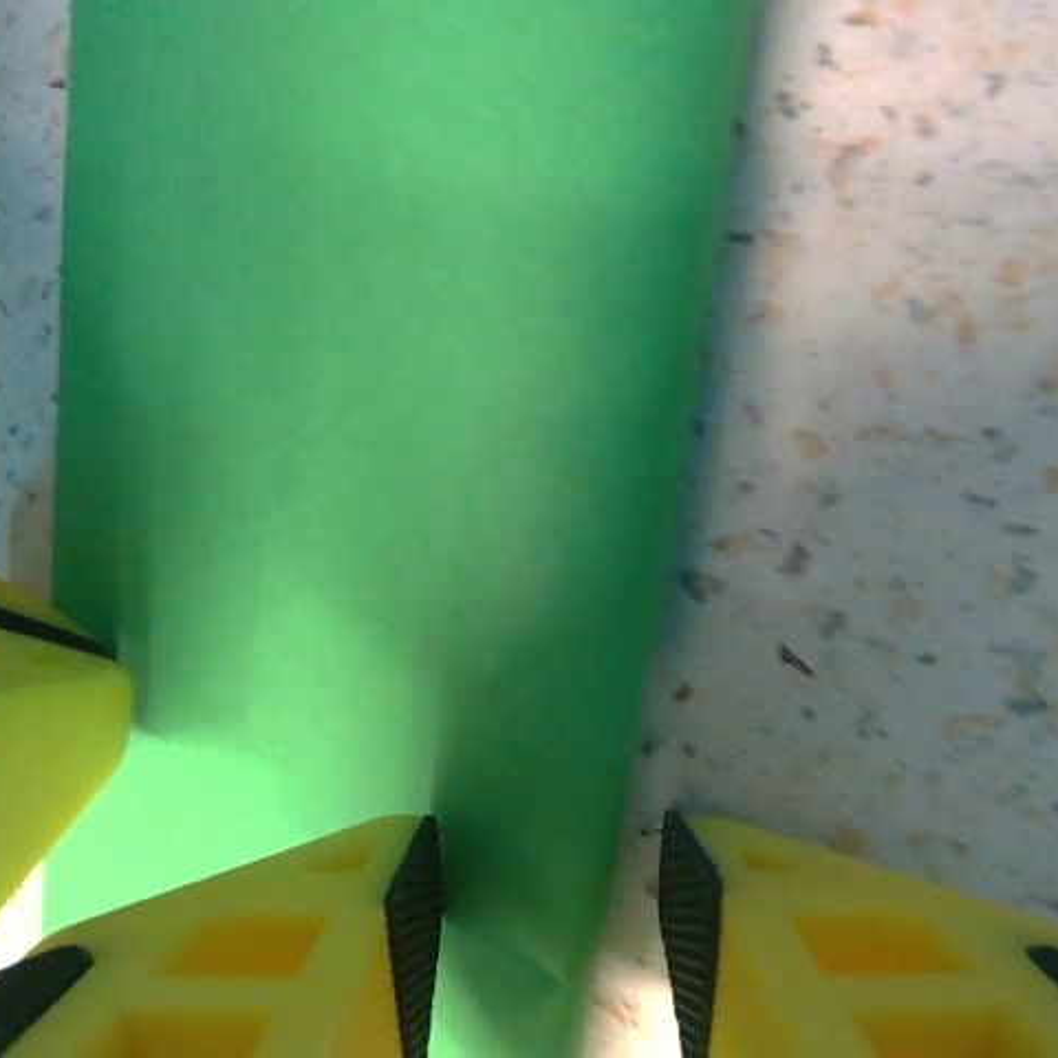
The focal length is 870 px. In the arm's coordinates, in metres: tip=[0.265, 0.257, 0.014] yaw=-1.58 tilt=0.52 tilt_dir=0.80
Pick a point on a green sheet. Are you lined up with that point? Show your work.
Green sheet: pixel (391, 243)
Spot straight below the gripper: (569, 837)
Error right in the picture ≈ -0.021 m
Error up in the picture ≈ 0.068 m
Picture right, in the arm's axes = (cos(yaw), sin(yaw)) = (cos(-1.58), sin(-1.58)) = (-0.009, -1.000)
Picture up, in the arm's axes = (-sin(yaw), cos(yaw)) = (1.000, -0.009)
Move = error right × picture right + error up × picture up = -0.021 × (-0.009, -1.000) + 0.068 × (1.000, -0.009) = (0.068, 0.020) m
New position = tip + move = (0.265, 0.257) + (0.068, 0.020) = (0.333, 0.277) m
Distance to move = √(0.068² + 0.020²) = 0.071 m
Lined up (within 0.02 m)? 0.071 ≥ 0.02, so no
